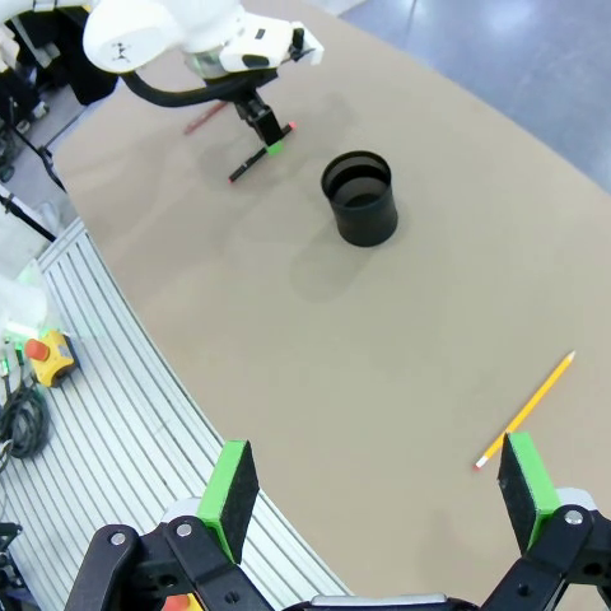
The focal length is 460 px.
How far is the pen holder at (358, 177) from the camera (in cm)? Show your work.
Physical span ≈ 12.0 cm
Opposite edges: (347, 153), (377, 243)
Span in pixels = √((377 - 347)² + (243 - 153)²) = 95 px
Distance from the camera = focal length · physical span / span in pixels = 460 · 12.0 / 95 = 58.1 cm
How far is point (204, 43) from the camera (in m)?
0.421
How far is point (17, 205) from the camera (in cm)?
89.5
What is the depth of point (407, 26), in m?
2.083
